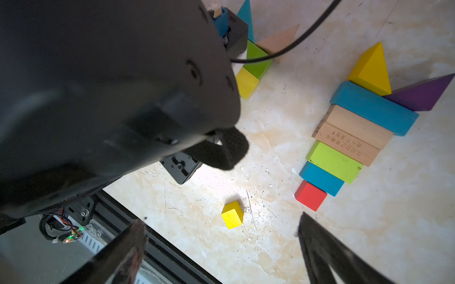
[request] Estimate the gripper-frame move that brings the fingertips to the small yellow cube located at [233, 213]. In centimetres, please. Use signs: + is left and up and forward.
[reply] [-1.5, -12.1, 10.8]
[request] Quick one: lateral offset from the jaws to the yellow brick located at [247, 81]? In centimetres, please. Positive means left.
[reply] -3.3
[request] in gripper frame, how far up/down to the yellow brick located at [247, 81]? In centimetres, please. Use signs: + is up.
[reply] 5.3
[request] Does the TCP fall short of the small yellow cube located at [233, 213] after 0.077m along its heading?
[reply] yep
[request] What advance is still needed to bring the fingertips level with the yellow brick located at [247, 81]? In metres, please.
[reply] 0.166
